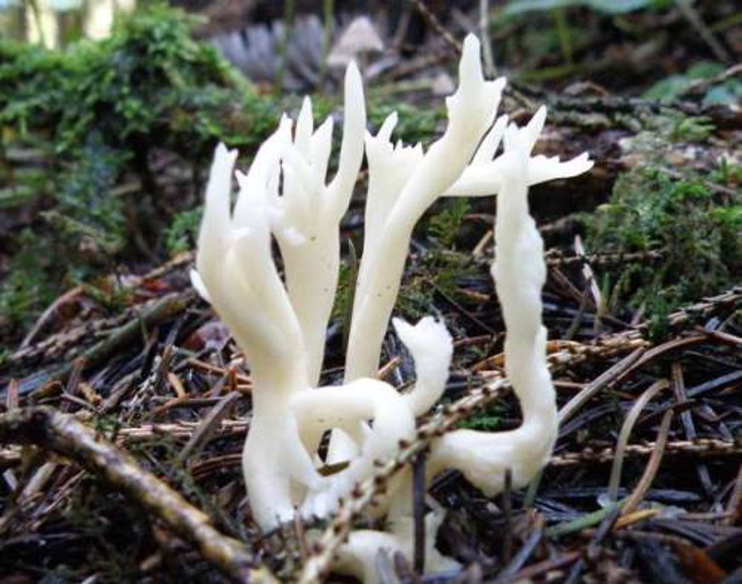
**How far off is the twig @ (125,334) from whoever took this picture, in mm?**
around 217 mm

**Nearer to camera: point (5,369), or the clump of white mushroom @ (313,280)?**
the clump of white mushroom @ (313,280)

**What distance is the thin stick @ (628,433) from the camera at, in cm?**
around 16.2 cm

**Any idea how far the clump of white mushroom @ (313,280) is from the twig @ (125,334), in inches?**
around 2.5 in

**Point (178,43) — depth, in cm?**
around 28.7 cm

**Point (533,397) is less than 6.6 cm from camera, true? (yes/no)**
no

